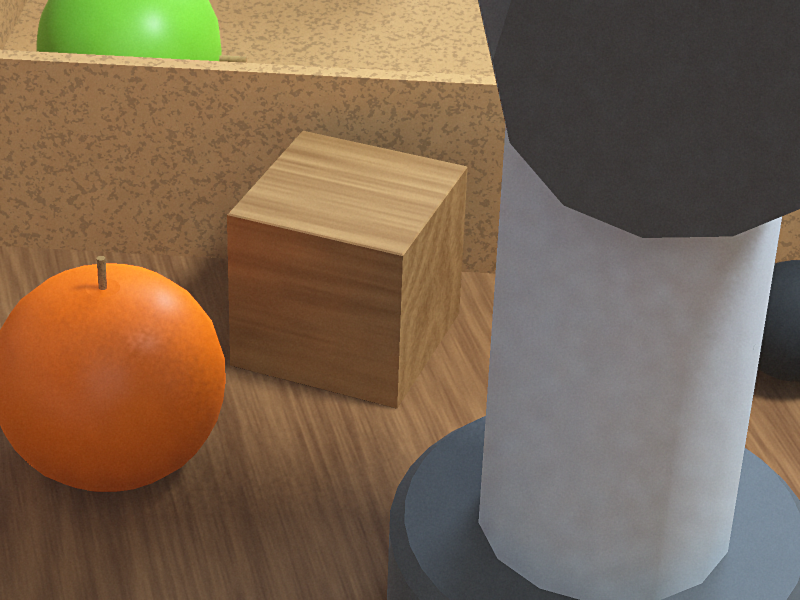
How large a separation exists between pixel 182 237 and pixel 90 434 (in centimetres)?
15.5

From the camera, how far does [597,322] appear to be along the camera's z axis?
46.3 cm

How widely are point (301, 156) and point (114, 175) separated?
0.256ft

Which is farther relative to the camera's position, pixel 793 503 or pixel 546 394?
pixel 793 503

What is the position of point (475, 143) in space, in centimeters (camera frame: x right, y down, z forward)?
(2.6, -5.3, 67.2)

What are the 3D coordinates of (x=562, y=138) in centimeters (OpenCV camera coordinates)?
(3.4, -3.4, 41.4)

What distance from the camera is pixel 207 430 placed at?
583mm

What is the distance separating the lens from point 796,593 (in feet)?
1.693

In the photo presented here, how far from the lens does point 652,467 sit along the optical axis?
1.590 ft

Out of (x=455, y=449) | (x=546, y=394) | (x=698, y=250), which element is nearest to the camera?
(x=698, y=250)

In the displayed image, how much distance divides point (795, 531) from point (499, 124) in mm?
194

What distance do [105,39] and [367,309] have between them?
0.165 meters

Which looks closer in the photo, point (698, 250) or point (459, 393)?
point (698, 250)

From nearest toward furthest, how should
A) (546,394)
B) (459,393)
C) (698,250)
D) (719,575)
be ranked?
(698,250)
(546,394)
(719,575)
(459,393)

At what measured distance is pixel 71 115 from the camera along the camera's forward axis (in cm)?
67.5

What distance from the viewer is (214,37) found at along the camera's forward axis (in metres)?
0.736

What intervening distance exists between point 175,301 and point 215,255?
0.422 ft

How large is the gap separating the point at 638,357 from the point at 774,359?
180 millimetres

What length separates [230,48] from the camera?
0.834 m

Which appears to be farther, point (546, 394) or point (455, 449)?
point (455, 449)

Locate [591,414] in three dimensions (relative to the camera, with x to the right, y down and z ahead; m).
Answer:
(0.046, 0.028, 0.478)

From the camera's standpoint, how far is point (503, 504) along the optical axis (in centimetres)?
51.1

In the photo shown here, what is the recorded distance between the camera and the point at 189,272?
2.282ft
